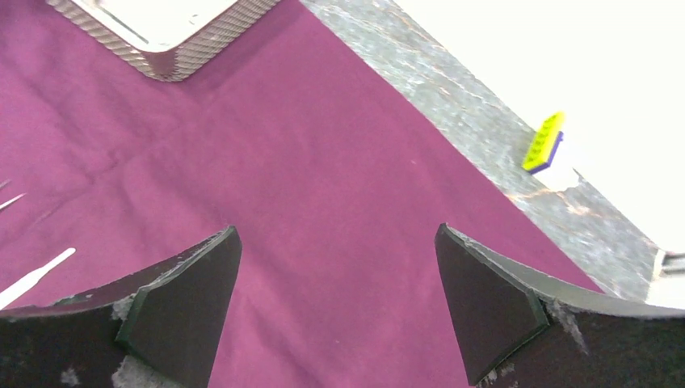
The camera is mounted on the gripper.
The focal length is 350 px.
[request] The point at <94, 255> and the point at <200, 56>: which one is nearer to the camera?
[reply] point at <94, 255>
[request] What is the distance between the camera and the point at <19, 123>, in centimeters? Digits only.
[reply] 31.2
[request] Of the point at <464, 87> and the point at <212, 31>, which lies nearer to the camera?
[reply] point at <212, 31>
